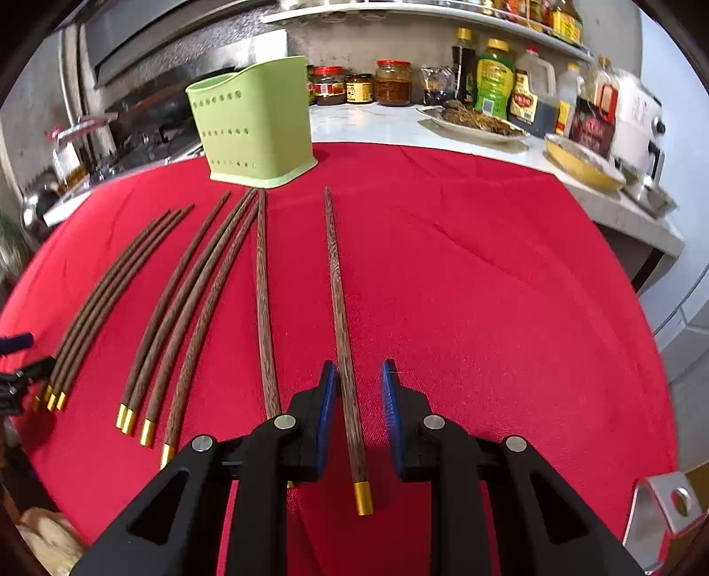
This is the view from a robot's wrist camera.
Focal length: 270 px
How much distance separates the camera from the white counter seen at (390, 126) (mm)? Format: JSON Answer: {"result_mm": 417}
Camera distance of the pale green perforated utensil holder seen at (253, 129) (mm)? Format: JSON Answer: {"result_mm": 211}
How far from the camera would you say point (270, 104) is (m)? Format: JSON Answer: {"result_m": 0.198}
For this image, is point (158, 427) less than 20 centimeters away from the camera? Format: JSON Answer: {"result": true}
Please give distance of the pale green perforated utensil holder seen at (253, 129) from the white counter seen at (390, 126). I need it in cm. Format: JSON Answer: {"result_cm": 30.0}
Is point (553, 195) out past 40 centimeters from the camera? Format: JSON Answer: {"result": false}
